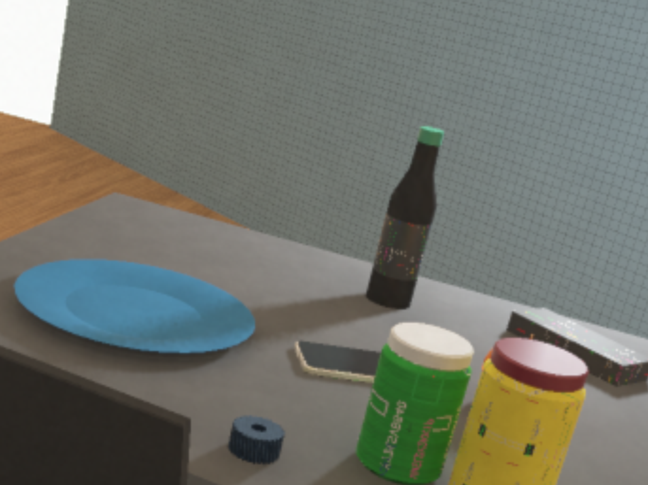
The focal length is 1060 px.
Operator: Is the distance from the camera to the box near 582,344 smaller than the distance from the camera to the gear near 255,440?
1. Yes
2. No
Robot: 2
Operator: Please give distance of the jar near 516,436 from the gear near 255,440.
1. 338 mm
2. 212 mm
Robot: 2
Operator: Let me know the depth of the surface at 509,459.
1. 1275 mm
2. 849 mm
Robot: 2
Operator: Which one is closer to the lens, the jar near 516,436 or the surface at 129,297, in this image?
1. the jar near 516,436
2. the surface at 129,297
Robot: 1
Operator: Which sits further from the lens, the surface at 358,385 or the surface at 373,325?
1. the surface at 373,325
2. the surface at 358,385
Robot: 1
